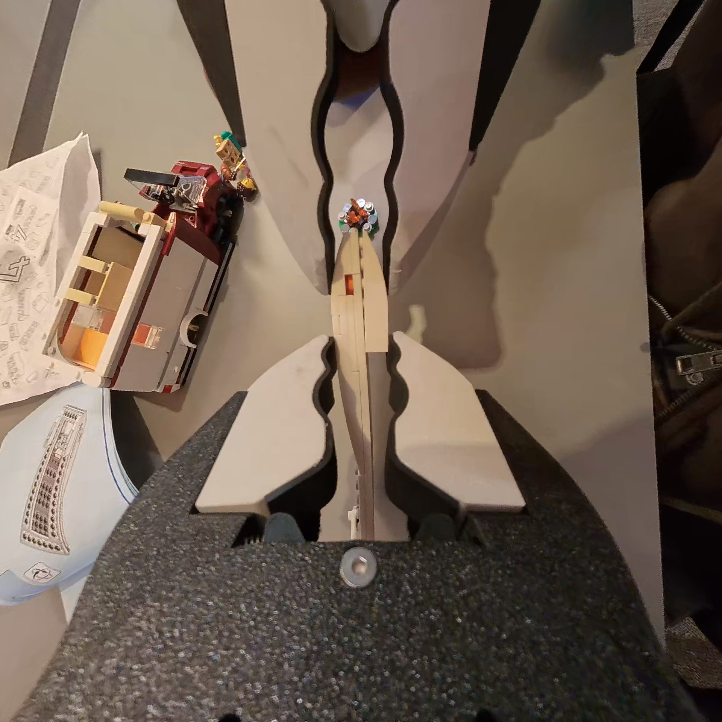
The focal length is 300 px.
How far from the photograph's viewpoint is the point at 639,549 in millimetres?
180

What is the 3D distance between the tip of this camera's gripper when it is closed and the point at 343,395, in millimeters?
29

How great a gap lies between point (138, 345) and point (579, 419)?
30.0 cm

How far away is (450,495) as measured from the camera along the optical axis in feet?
0.212

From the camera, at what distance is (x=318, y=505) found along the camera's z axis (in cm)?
7.6

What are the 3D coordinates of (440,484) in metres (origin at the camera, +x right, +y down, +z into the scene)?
(0.018, 0.027, 0.067)

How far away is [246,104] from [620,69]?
0.301 metres

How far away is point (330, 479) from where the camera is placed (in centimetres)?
7.6

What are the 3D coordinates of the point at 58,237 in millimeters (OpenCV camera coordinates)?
(-264, -108, 264)

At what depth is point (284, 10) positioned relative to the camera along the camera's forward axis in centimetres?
7.9

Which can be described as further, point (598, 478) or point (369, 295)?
point (598, 478)

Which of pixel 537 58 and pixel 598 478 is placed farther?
pixel 537 58

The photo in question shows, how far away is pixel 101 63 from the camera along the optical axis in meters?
0.340

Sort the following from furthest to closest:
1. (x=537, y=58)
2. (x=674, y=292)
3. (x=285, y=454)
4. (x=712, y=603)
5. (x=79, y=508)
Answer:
1. (x=712, y=603)
2. (x=537, y=58)
3. (x=79, y=508)
4. (x=674, y=292)
5. (x=285, y=454)

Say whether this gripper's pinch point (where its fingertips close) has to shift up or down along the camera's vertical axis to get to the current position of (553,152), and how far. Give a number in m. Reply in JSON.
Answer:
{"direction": "up", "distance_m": 0.146}

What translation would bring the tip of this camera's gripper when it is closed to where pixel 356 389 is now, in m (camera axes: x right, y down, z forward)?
(-0.001, 0.022, -0.014)

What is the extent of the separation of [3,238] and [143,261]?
0.831ft

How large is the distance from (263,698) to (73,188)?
420 millimetres

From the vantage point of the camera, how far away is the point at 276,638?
42mm

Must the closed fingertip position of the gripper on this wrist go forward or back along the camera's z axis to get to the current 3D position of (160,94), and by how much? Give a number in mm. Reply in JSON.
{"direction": "forward", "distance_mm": 171}

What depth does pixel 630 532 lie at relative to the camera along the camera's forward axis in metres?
0.182

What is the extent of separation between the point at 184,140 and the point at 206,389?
250 mm

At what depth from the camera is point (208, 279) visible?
0.251 metres

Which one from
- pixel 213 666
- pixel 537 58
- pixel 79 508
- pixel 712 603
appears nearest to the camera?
pixel 213 666

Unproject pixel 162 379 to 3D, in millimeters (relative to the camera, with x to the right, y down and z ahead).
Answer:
(-154, 14, 236)

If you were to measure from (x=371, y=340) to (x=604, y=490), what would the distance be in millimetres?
182

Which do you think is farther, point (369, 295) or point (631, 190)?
point (631, 190)
